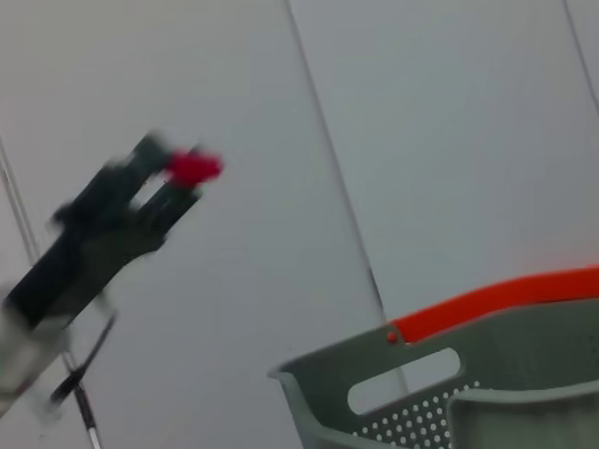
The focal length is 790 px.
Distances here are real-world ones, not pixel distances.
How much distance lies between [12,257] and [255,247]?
0.267 metres

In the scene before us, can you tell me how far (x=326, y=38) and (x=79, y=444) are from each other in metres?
0.526

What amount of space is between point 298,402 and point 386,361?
0.128 m

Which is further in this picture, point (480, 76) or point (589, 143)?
point (480, 76)

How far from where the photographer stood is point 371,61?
85.7 centimetres

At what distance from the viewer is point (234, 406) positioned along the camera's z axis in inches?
35.57

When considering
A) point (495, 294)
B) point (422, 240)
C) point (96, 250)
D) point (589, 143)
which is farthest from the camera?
point (422, 240)

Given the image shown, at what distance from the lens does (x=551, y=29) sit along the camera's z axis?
63.1 centimetres

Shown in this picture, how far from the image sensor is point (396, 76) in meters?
0.824

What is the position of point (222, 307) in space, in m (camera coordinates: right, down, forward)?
(-0.089, 0.096, 0.912)

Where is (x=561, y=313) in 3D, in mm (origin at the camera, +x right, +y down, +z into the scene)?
(217, 74, 660)

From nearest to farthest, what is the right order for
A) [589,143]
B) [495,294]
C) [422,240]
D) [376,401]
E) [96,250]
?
[96,250], [589,143], [495,294], [422,240], [376,401]

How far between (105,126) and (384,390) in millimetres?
460

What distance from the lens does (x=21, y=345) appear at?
19.82 inches

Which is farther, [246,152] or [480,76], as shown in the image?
[246,152]

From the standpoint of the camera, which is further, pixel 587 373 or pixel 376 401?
pixel 376 401

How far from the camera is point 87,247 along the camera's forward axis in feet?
1.627

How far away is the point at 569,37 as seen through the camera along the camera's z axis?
0.617m

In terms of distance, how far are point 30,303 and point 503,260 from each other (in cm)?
43.7

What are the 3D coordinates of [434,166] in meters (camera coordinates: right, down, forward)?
(0.136, -0.059, 0.805)

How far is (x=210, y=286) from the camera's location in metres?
0.910

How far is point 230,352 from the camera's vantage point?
90.9 centimetres

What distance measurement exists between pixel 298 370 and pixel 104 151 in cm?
39.0
